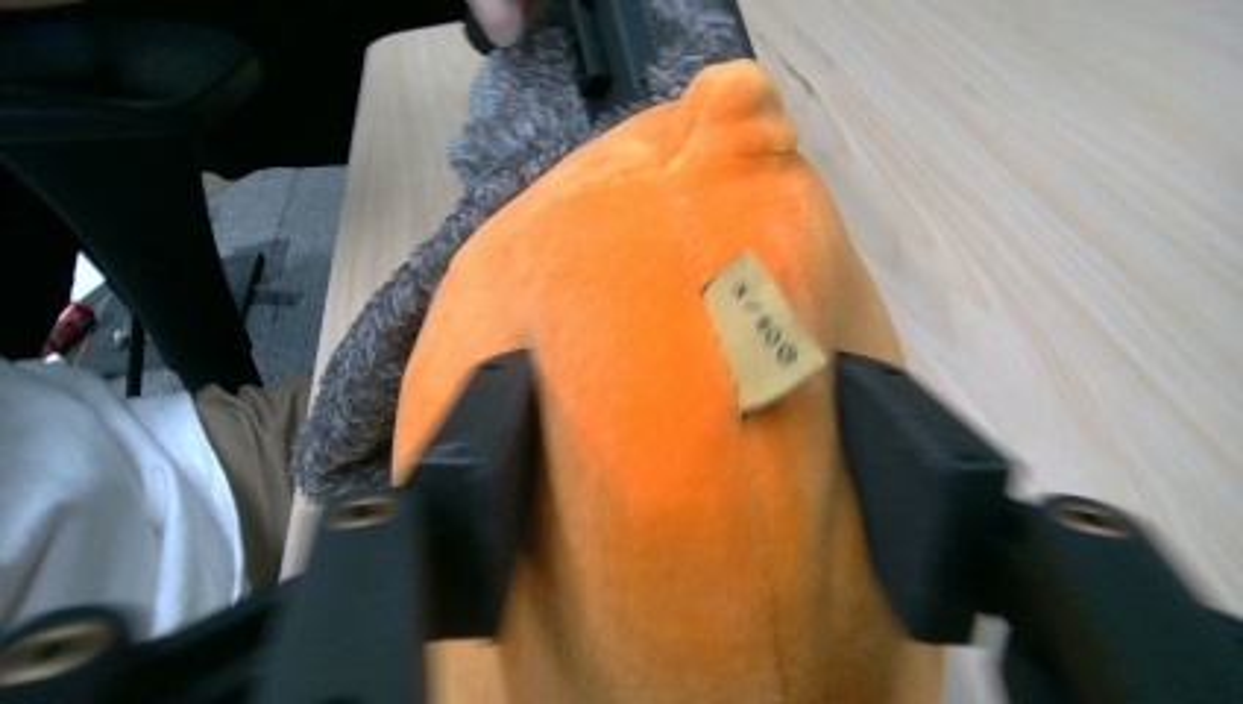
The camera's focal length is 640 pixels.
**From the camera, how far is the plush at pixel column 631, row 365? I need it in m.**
About 0.09m.

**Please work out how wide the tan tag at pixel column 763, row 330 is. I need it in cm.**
About 1cm.

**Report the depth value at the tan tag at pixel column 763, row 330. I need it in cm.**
About 9cm.

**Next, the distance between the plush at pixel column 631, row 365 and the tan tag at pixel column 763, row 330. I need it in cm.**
About 2cm.

